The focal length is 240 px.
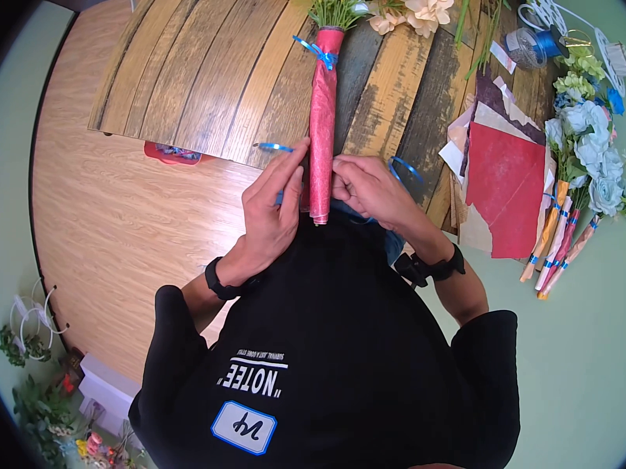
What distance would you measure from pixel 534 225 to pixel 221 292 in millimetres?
641

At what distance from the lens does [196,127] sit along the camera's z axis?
0.301 m

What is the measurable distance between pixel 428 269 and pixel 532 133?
0.392 meters

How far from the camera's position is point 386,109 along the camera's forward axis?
0.311 metres

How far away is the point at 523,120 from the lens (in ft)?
1.007

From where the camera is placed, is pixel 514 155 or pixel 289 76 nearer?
pixel 289 76

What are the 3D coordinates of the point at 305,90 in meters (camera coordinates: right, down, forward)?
(-0.014, -0.203, 0.297)

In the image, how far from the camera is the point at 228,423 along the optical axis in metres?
0.133

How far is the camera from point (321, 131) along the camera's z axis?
27.6 cm

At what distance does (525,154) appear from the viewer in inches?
12.90

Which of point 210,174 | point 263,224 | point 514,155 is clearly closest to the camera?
point 263,224

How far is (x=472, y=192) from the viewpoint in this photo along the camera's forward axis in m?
0.348

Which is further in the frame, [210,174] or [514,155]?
[210,174]

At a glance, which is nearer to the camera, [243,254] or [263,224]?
[263,224]

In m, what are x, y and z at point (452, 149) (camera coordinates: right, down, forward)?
(0.221, -0.138, 0.324)

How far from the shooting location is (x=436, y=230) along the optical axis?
28.5 centimetres

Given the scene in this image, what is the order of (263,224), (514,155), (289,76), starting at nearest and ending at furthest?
(263,224), (289,76), (514,155)

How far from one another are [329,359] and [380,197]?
0.731ft

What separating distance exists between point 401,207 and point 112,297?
1.763 meters

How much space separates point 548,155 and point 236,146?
64.6cm

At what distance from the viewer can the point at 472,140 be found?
317 millimetres

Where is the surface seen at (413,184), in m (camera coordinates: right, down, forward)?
(0.155, -0.078, 0.348)

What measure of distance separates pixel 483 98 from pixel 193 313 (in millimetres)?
594
